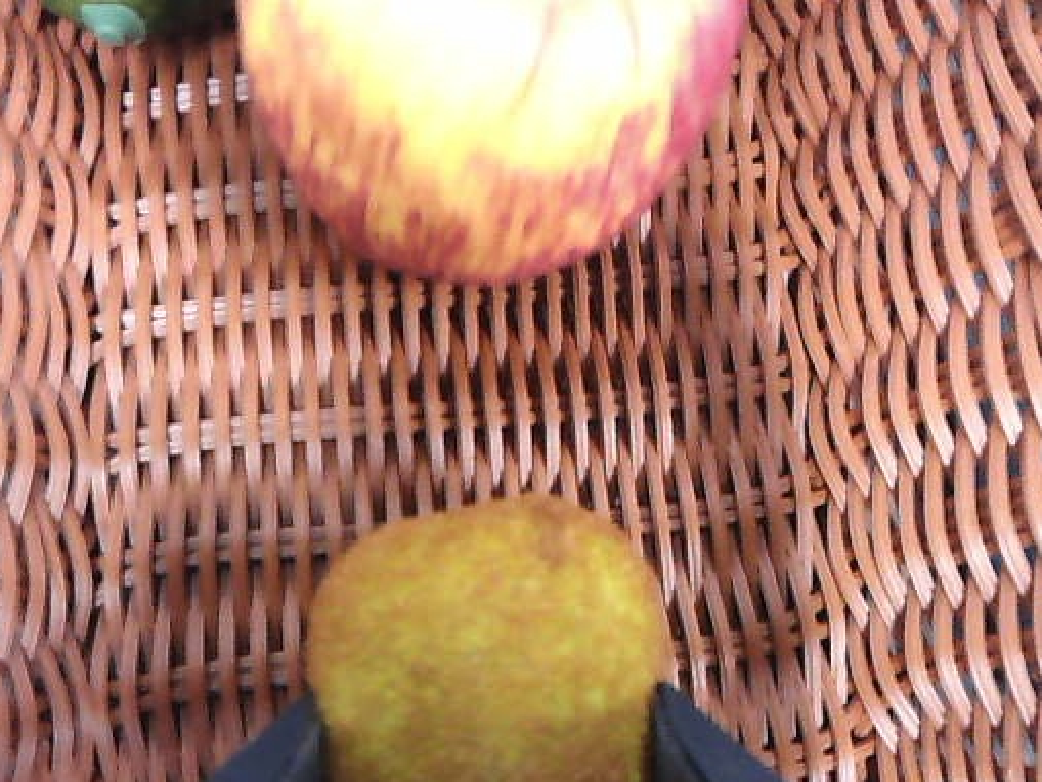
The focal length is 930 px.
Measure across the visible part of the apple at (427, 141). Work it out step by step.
True size ≈ 6.1 cm
Endpoints: (271, 141), (699, 141)
Size in pixels = 699 − 271 = 428 px
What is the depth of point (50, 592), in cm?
15.1
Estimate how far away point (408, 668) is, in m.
0.11
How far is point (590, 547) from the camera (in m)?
0.12
